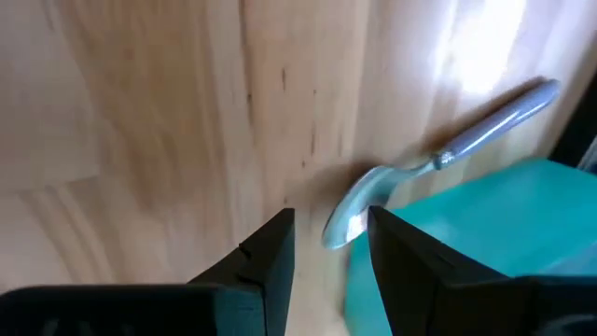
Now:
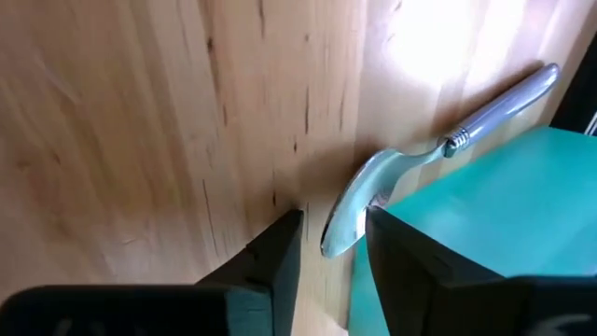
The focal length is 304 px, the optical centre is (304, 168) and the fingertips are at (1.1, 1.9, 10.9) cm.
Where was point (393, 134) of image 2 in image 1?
[386, 153]
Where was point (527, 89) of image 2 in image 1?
[525, 104]
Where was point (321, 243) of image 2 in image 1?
[322, 237]
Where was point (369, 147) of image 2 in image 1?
[365, 163]
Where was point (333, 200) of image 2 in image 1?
[333, 205]
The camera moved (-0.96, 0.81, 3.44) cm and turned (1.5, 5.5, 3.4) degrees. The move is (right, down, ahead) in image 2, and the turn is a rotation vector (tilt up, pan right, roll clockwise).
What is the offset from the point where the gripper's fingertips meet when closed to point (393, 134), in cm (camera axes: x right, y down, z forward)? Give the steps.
Match in image 1: (386, 153)
Lens distortion: small
Corrected for the turn = (386, 153) rotated by (-1.5, -5.5, -3.4) degrees = (355, 157)
Shift in x = 355 - 393 = -38 px
Pixels from centre = 355 - 304 = 51 px
Depth = (focal length * move right - pixels from centre * move ahead) / shift = (304 * (-0.96) - 51 * 3.44) / (-38) = (-291.84 - 175.44) / (-38) = -467.28 / (-38) = 12.3 cm
Right of the camera = (x - centre x) * depth / focal length = (393 - 304) * 12.3 / 304 = 3.6 cm
Down from the camera = (y - centre y) * depth / focal length = (134 - 168) * 12.3 / 304 = -1.4 cm
From the fingertips = (right, down, depth) - fingertips = (3.6, -1.4, 12.3) - (1.1, 1.9, 10.9) = (2.5, -3.3, 1.4) cm
Would closing now pinch that exact spot? no
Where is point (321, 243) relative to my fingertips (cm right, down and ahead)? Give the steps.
Match in image 1: (322, 237)
Lens distortion: small
Corrected for the turn = (322, 237) rotated by (-1.5, -5.5, -3.4) degrees = (297, 245)
Shift in x = 297 - 321 = -24 px
Pixels from centre = 297 - 304 = -7 px
Depth = (focal length * move right - pixels from centre * move ahead) / shift = (304 * (-0.96) - (-7) * 3.44) / (-24) = (-291.84 - (-24.08)) / (-24) = -267.76 / (-24) = 11.2 cm
Right of the camera = (x - centre x) * depth / focal length = (321 - 304) * 11.2 / 304 = 0.6 cm
Down from the camera = (y - centre y) * depth / focal length = (243 - 168) * 11.2 / 304 = 2.8 cm
From the fingertips = (right, down, depth) - fingertips = (0.6, 2.8, 11.2) - (1.1, 1.9, 10.9) = (-0.5, 0.9, 0.3) cm
Would closing now pinch that exact spot? yes
